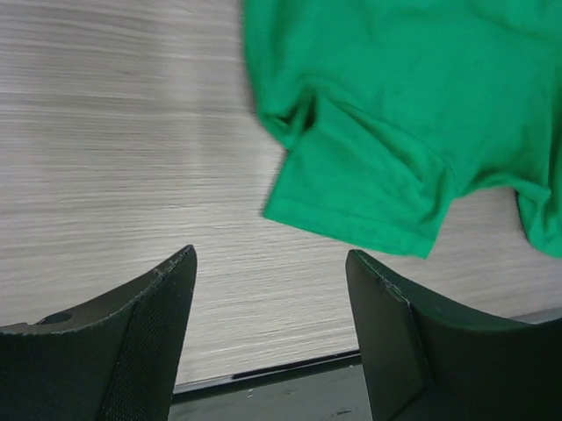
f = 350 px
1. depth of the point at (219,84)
22.8 cm
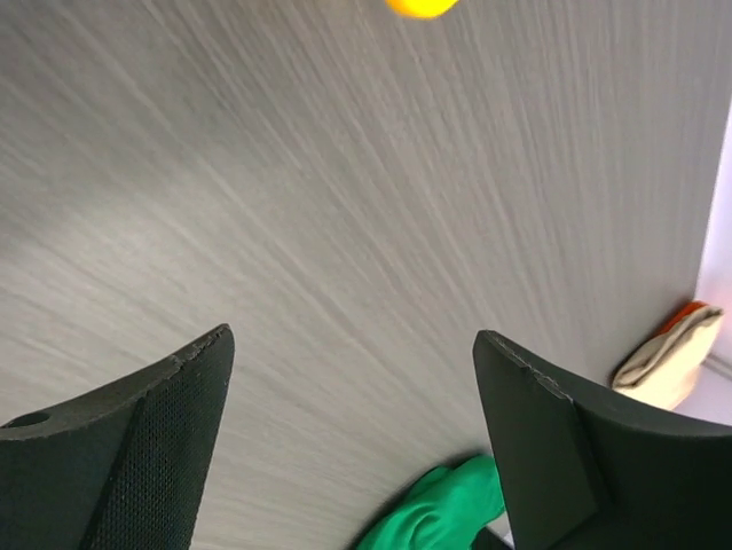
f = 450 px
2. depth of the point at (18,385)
20.9 cm
